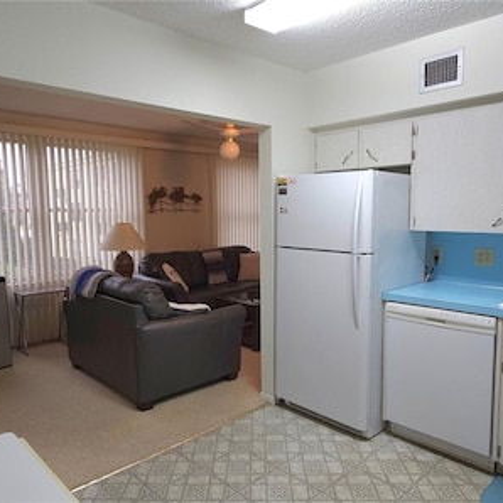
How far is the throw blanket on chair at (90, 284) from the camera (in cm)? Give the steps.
Opposite edges: (99, 266), (70, 298)
True size ≈ 36.1 cm
Apparent size = √((99 - 70)² + (298 - 266)²) = 43 px
Focal length ≈ 450 px
Distance = focal length × true size / apparent size = 450 × 36.1 / 43 = 377.8 cm
